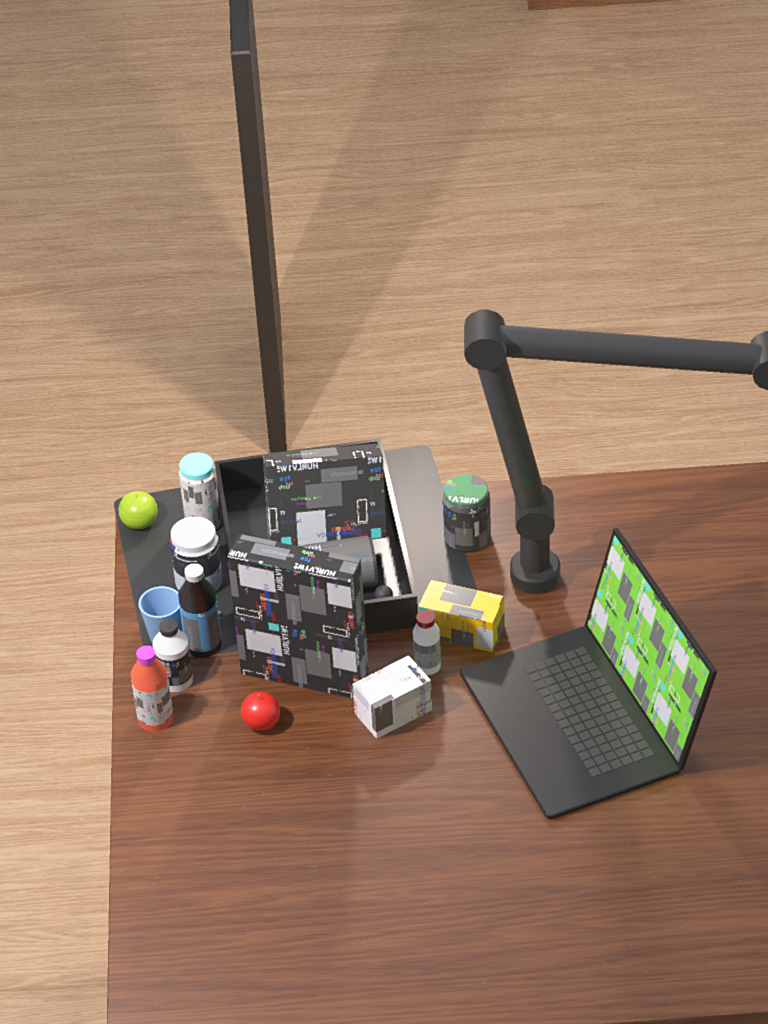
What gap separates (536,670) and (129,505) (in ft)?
2.62

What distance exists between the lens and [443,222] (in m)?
6.79

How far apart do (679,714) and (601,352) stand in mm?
593

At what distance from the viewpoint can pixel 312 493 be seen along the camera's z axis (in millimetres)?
4820

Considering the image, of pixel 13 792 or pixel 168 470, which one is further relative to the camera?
pixel 168 470

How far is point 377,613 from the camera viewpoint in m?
4.76

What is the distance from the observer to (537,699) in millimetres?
4651

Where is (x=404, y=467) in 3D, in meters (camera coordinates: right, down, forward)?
(0.037, -0.080, 5.081)

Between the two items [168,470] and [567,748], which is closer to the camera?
[567,748]

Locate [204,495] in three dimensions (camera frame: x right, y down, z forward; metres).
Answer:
(-0.313, -0.029, 4.908)

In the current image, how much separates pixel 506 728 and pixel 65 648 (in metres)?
1.50

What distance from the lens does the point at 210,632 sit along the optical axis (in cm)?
473.2

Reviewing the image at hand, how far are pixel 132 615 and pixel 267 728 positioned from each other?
37.3cm

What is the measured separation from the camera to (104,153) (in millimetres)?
7043

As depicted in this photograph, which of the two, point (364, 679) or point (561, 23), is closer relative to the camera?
point (364, 679)

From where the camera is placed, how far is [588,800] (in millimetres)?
4492

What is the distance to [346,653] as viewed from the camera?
4.61 metres
